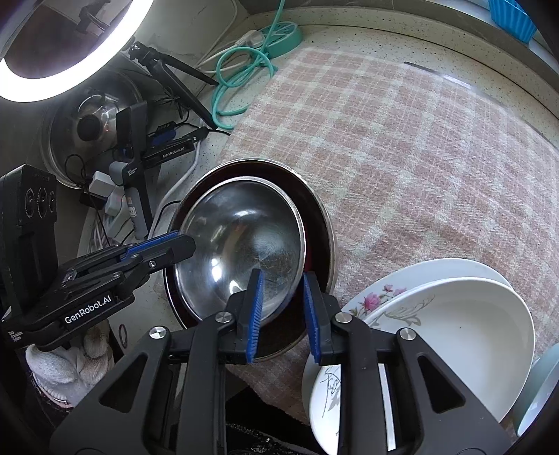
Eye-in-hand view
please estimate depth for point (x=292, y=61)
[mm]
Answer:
roughly 248 millimetres
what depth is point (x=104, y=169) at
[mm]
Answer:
roughly 337 millimetres
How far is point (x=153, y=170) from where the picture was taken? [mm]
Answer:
roughly 312 millimetres
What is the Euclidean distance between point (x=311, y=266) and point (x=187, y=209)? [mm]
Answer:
roughly 115 millimetres
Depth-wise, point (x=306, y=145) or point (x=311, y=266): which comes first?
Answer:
point (x=311, y=266)
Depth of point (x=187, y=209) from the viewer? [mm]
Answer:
roughly 172 millimetres
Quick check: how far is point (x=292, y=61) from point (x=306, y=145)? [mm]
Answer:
roughly 156 millimetres
